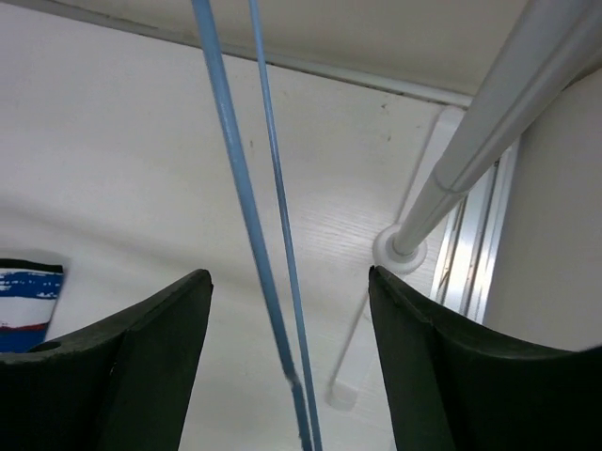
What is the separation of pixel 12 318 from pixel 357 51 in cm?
52.8

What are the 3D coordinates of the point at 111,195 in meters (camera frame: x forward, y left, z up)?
(0.482, 0.249, 0.042)

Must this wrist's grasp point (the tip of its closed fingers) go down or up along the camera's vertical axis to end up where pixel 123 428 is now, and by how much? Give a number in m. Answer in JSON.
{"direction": "down", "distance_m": 0.023}

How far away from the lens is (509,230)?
45.4 cm

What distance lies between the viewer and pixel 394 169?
1.530 feet

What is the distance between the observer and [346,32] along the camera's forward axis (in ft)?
1.46

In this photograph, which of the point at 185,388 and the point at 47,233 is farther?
the point at 47,233

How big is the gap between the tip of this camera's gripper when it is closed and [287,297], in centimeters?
30.1

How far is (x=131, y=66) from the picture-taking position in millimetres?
519

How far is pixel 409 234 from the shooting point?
32.3 cm

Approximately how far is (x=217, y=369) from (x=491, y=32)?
477 millimetres

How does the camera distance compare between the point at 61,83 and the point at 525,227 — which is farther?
the point at 61,83

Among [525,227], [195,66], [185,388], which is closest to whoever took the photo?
[185,388]

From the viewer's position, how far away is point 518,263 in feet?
1.38

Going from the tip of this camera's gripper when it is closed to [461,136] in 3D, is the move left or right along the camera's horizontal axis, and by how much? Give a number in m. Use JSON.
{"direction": "right", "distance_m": 0.072}

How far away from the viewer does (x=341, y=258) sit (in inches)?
17.64

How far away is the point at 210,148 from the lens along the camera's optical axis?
487 mm

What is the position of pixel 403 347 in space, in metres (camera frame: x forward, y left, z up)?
(0.099, -0.027, -0.032)

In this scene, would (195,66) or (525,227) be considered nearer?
(525,227)

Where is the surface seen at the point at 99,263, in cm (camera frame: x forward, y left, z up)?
(46.5, 25.6, -4.5)

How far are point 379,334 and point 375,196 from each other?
34.6 cm

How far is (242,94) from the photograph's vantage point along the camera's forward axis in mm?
500

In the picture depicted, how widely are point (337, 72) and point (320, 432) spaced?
44.8 centimetres

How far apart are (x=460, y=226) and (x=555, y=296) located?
13.4cm

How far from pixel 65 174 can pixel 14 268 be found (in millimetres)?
133

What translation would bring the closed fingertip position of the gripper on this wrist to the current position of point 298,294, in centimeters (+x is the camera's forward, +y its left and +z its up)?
(29.3, 0.0, -6.0)

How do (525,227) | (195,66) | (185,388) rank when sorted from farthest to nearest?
(195,66) > (525,227) > (185,388)
